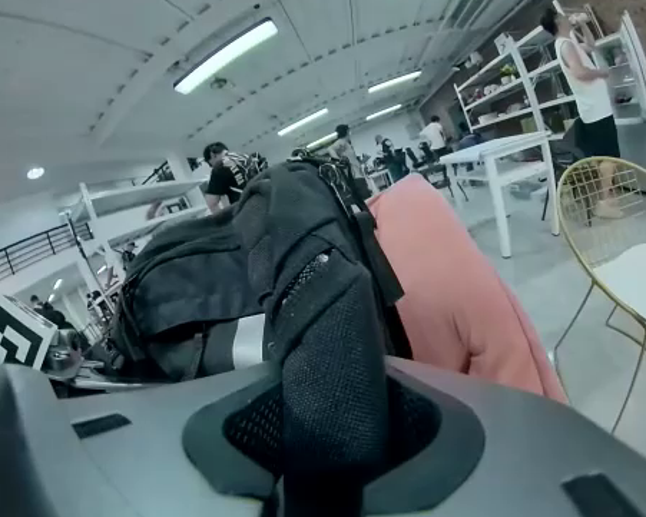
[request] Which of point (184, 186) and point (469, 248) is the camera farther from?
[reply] point (184, 186)
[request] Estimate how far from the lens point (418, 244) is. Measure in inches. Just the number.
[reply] 12.3
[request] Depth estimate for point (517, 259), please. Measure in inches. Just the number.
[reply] 47.0
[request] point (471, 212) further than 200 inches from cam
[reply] nope
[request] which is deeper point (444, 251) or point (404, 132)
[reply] point (404, 132)
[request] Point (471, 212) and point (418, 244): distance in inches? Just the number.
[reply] 100.7
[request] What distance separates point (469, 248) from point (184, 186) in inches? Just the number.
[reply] 142.8
